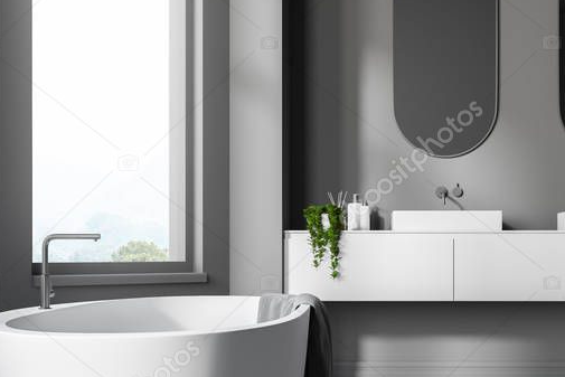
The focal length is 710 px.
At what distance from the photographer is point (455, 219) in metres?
3.45

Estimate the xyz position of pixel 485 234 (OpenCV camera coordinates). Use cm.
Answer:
(98, 22, 333)

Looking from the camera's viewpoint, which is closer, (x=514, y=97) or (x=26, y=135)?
(x=26, y=135)

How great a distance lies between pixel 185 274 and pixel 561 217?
6.34ft

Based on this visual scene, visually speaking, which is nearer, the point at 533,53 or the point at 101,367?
the point at 101,367

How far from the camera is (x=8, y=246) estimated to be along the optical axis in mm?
3033

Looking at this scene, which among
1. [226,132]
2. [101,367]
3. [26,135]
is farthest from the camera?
[226,132]

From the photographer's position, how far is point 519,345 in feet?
12.0

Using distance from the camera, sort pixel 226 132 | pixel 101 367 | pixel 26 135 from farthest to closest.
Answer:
pixel 226 132 → pixel 26 135 → pixel 101 367

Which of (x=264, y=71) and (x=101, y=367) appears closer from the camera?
(x=101, y=367)

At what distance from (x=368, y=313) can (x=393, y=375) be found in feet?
1.17

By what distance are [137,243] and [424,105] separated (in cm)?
166

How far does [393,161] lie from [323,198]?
1.41 feet

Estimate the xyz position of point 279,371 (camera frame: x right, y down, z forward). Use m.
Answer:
(-0.01, 0.45, 1.72)

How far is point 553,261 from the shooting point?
3.29 meters

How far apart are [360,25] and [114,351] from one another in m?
2.81

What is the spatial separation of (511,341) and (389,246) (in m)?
0.93

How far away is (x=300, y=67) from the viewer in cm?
394

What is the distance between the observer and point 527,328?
3.66 metres

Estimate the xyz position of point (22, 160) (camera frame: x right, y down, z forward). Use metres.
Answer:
(-1.08, -0.11, 3.10)

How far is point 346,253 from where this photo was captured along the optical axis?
11.2 ft

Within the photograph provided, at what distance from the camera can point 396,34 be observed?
384 cm

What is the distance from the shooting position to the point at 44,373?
1.55 metres
